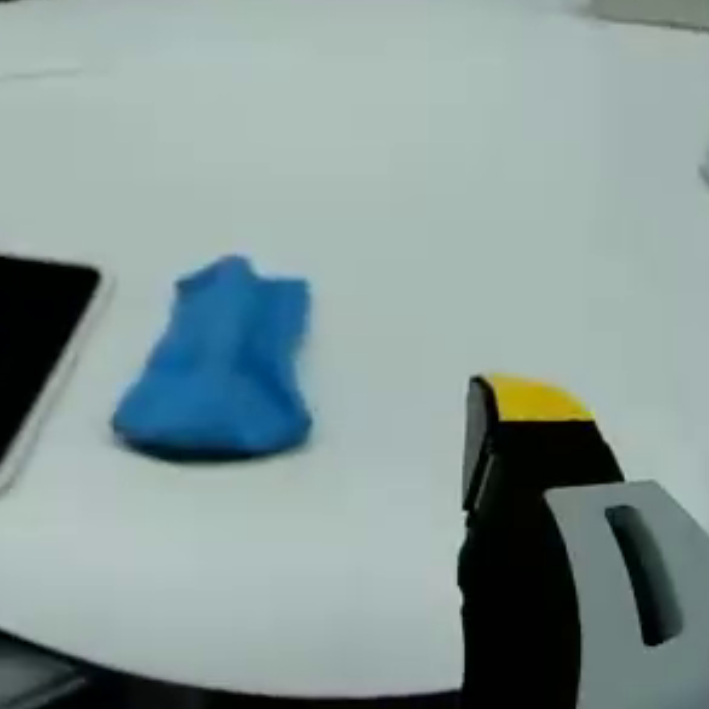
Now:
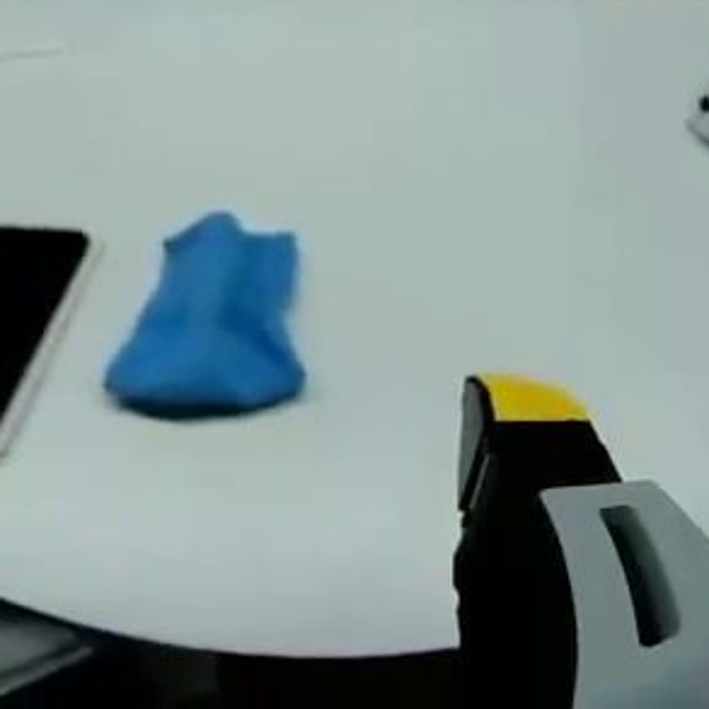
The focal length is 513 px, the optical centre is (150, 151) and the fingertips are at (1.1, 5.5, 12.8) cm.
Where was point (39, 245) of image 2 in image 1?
[51, 278]
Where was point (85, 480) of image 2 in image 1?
[90, 517]
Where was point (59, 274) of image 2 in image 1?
[70, 309]
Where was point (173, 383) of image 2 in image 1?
[182, 425]
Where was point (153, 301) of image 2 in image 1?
[164, 342]
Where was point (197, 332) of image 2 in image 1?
[208, 375]
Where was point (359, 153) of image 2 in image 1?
[373, 194]
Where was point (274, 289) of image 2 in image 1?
[286, 333]
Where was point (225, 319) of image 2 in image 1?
[237, 362]
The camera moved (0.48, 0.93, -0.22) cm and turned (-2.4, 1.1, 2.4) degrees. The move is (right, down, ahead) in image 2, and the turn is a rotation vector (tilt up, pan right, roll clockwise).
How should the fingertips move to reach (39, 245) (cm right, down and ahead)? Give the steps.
Same point in image 1: (51, 278)
Lens distortion: too large to triangulate
Depth ≈ 32.1 cm
Right of the camera ≈ -7.1 cm
Down from the camera ≈ 6.1 cm
Offset = (right, down, depth) - fingertips = (-7.1, 6.1, 32.1) - (1.1, 5.5, 12.8) = (-8.2, 0.6, 19.3) cm
Between the fingers? no
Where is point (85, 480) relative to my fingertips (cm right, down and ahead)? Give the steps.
Same point in image 1: (90, 517)
Lens distortion: too large to triangulate
Depth ≈ 18.6 cm
Right of the camera ≈ -2.8 cm
Down from the camera ≈ 14.1 cm
Offset = (right, down, depth) - fingertips = (-2.8, 14.1, 18.6) - (1.1, 5.5, 12.8) = (-3.9, 8.6, 5.8) cm
Between the fingers? no
